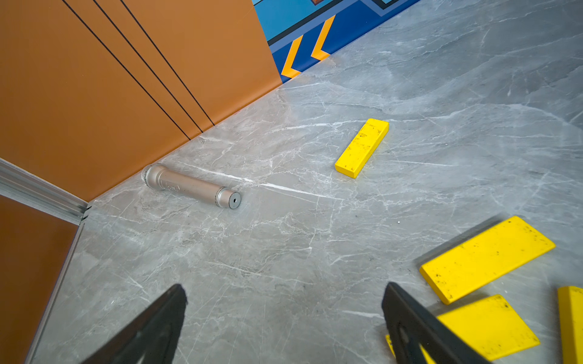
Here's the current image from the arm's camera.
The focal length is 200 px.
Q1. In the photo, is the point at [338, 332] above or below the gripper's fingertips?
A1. The point at [338, 332] appears below the gripper's fingertips in the photo.

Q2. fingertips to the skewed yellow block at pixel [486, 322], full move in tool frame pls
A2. The hand-frame displacement from the fingertips to the skewed yellow block at pixel [486, 322] is 14.7 cm to the right, 6.8 cm down and 2.6 cm forward.

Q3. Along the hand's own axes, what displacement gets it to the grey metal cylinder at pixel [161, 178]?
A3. You'd move 22.6 cm to the left, 8.1 cm down and 26.9 cm forward.

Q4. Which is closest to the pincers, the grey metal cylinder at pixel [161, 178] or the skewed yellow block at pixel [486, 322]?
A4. Closer one's the skewed yellow block.

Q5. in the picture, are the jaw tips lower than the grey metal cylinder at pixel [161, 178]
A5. Yes.

